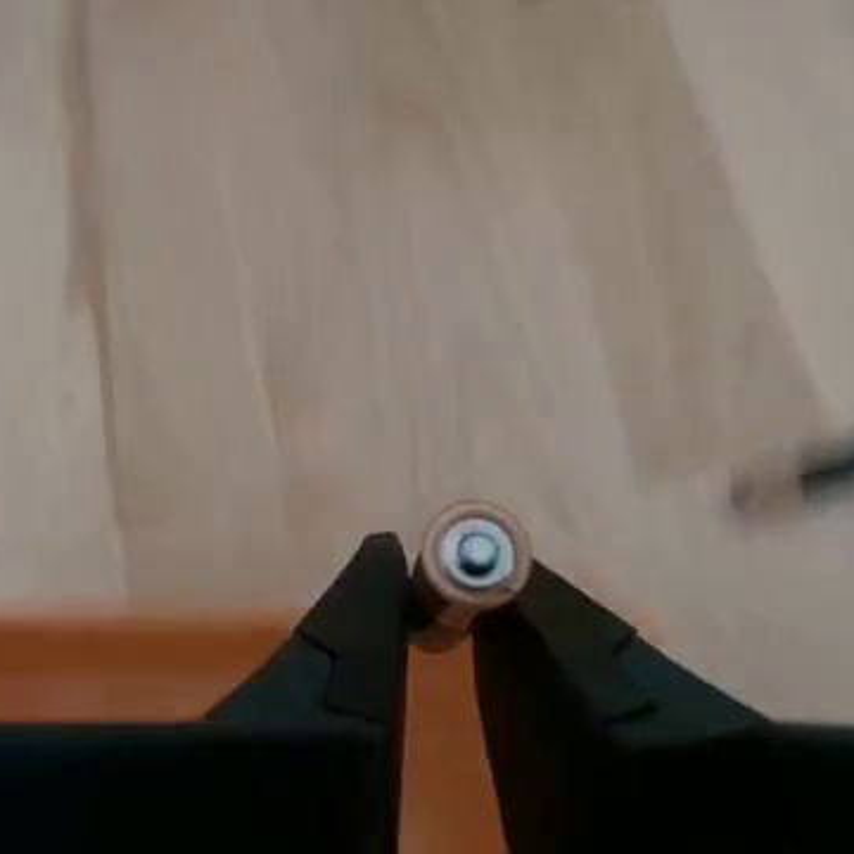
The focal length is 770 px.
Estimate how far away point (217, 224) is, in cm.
24.5
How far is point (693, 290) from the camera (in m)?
0.21
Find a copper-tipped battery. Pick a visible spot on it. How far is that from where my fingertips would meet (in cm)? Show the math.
Where the fingertips would meet: at (444, 562), depth ≈ 10.9 cm
Copper-tipped battery: at (473, 565), depth ≈ 8.2 cm
Forward = object depth - fingertip depth = 8.2 - 10.9 = -2.7 cm
Right of the fingertips ≈ 0.0 cm
Down from the fingertips ≈ -0.4 cm
Straight-line distance = √(forward² + right² + down²) = √((-2.7)² + 0.0² + (-0.4)²) = 2.7 cm
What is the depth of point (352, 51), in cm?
25.7
